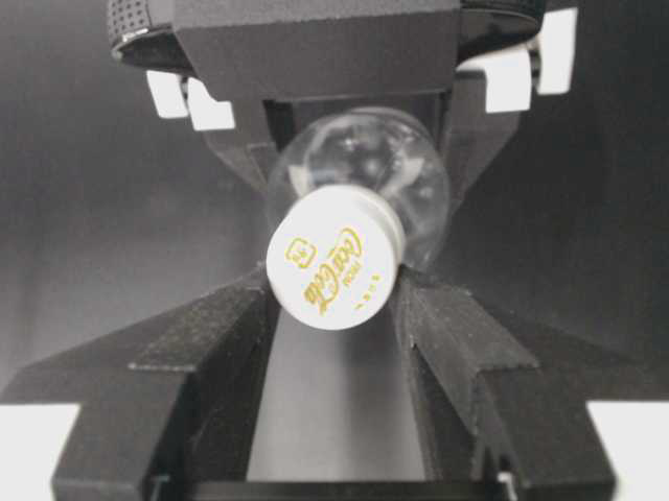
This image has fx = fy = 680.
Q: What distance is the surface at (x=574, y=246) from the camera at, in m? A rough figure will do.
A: I'd say 0.35 meters.
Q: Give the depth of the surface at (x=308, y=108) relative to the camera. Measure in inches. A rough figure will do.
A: 13 inches or so.
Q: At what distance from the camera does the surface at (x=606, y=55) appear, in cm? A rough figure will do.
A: The camera is 33 centimeters from the surface at (x=606, y=55).
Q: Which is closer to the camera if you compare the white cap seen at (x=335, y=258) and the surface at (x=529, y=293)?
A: That's the white cap seen at (x=335, y=258).
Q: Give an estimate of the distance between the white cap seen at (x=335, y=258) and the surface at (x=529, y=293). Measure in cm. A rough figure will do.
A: Close to 23 centimeters.
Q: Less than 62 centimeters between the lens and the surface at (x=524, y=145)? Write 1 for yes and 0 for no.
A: 1
